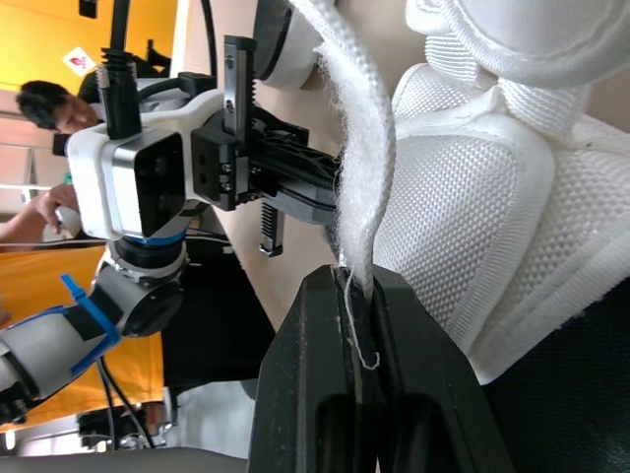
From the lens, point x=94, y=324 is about 33 centimeters away.
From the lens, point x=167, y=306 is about 36 centimeters away.
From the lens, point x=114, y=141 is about 16 centimeters away.
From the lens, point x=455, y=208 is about 9 centimeters away.
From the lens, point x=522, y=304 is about 9 centimeters away.
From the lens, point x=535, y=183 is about 9 centimeters away.
